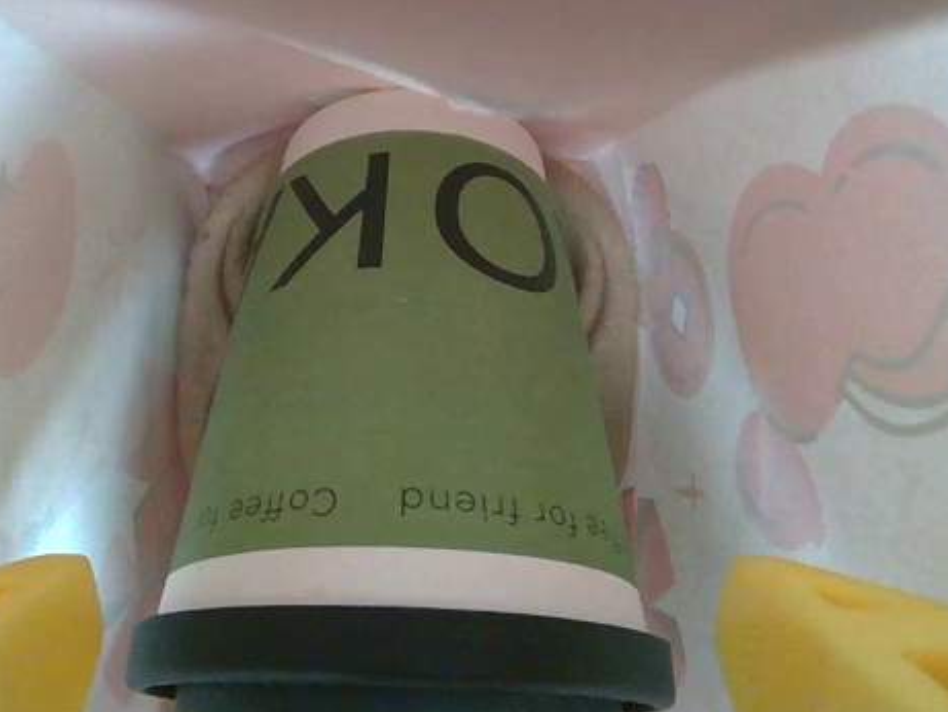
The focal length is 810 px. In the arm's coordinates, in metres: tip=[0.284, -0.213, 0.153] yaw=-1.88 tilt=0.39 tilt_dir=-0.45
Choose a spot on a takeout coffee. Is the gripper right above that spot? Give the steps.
Takeout coffee: at (397, 396)
Where the gripper would land: (407, 593)
Offset right in the picture ≈ 0.000 m
Offset up in the picture ≈ 0.020 m
Picture right, in the arm's axes = (cos(yaw), sin(yaw)) = (cos(-1.88), sin(-1.88)) = (-0.304, -0.953)
Picture up, in the arm's axes = (-sin(yaw), cos(yaw)) = (0.953, -0.304)
Move = offset right × picture right + offset up × picture up = 0.000 × (-0.304, -0.953) + 0.020 × (0.953, -0.304) = (0.019, -0.006) m
Goal = tip + move = (0.284, -0.213) + (0.019, -0.006) = (0.303, -0.219) m
Length of the move = √(0.019² + (-0.006)²) = 0.01992 m
Lined up (within 0.02 m)? 0.01992 < 0.02, so yes
